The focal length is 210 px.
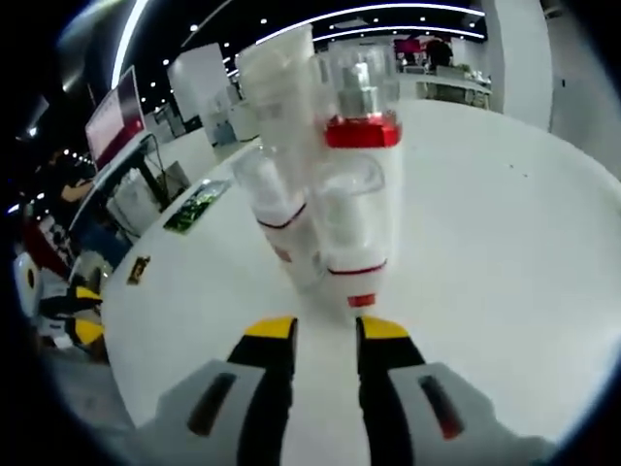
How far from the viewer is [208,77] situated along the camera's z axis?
2984 mm

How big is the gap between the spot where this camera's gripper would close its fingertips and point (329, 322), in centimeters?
3.2

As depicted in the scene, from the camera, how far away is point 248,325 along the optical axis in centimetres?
15.9

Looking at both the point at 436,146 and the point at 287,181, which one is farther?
the point at 436,146

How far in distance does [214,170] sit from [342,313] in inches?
19.35

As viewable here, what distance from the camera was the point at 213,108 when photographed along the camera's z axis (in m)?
3.285

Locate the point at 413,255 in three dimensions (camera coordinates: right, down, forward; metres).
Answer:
(0.084, 0.026, 0.179)

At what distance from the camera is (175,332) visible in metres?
0.159

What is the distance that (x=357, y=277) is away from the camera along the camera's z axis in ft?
0.361

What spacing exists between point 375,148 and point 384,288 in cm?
12.1

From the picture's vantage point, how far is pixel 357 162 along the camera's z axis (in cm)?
9.0

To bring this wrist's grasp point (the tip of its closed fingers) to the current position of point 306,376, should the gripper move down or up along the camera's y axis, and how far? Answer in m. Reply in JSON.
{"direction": "down", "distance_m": 0.055}

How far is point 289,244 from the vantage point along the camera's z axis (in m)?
0.128

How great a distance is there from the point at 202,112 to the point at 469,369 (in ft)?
16.158

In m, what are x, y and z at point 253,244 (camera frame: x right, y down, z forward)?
(-0.085, 0.020, 0.234)

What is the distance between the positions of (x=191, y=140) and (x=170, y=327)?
6.500 ft

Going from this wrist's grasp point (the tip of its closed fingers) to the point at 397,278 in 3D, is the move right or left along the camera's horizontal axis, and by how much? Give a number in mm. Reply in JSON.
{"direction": "right", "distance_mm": 53}

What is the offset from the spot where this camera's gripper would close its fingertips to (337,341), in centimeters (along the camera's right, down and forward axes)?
(-0.2, 3.1, 1.1)

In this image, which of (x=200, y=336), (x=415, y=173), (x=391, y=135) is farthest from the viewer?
(x=415, y=173)

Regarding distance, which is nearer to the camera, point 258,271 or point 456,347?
point 456,347

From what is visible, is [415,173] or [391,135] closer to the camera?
[391,135]

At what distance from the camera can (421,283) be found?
157 millimetres

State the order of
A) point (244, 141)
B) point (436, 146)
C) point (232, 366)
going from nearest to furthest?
1. point (232, 366)
2. point (436, 146)
3. point (244, 141)

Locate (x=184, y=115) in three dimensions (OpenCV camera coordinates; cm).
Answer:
(-323.5, -261.4, 334.1)

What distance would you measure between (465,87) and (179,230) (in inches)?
95.34

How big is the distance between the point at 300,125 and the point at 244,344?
0.110 m

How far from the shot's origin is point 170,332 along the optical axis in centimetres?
15.9
